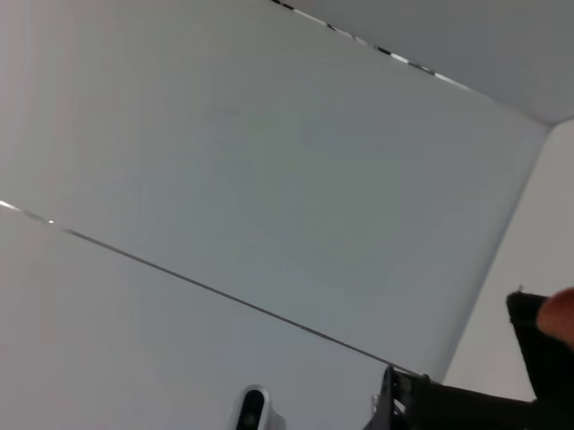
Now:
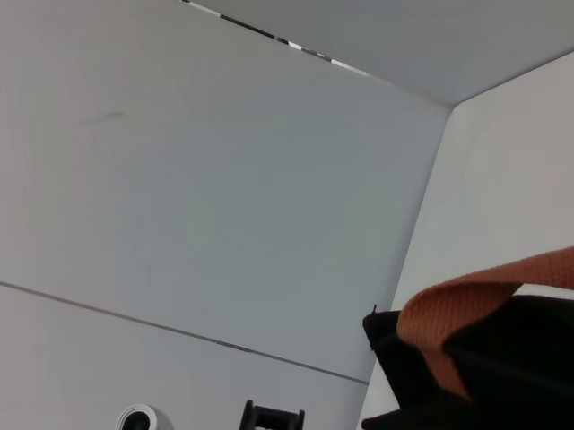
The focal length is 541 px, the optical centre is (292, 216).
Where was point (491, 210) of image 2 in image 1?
out of view
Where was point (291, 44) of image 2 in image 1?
[394, 55]
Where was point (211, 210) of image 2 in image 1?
[307, 206]
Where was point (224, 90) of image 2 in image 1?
[329, 97]
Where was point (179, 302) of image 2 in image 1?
[271, 287]
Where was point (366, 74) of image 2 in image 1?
[467, 89]
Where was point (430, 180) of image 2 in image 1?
[522, 196]
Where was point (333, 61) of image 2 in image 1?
[435, 74]
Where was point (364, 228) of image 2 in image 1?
[451, 237]
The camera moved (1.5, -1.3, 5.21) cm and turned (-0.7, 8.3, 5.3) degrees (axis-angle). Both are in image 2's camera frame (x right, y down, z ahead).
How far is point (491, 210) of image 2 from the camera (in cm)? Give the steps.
Match in image 1: out of view, so can't triangulate
Depth ~ 58.6 cm
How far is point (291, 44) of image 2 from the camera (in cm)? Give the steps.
Match in image 1: (394, 55)
Lens distortion: small
Corrected for the turn = (394, 55) rotated by (0.7, -8.3, -5.3) degrees = (299, 45)
Shift in x = 299 - 291 = 8 px, too small to triangulate
Depth ~ 72.5 cm
